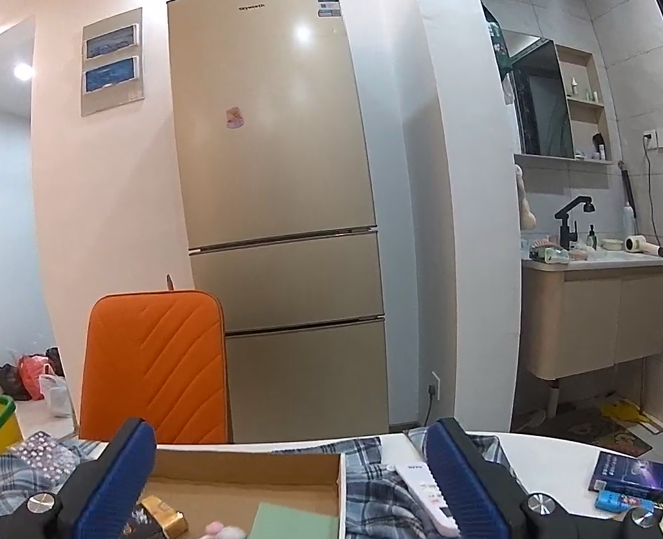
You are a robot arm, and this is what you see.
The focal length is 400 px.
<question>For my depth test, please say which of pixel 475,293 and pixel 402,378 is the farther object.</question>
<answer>pixel 402,378</answer>
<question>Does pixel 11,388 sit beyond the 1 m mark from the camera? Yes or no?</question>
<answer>yes</answer>
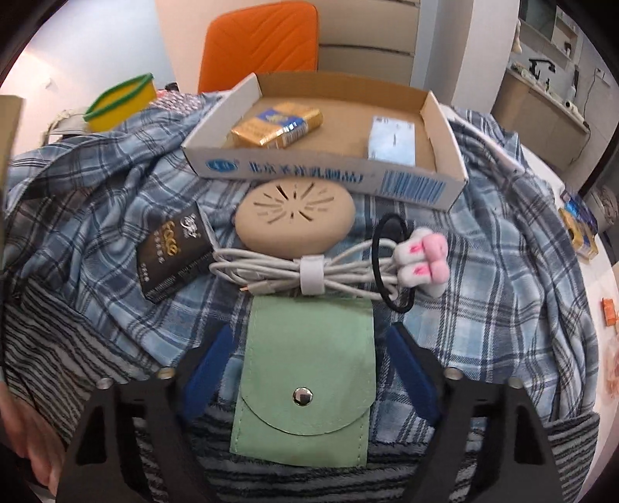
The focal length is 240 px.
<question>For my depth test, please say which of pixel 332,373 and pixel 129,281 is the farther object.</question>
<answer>pixel 129,281</answer>
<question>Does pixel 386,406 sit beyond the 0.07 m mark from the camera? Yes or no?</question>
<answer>yes</answer>
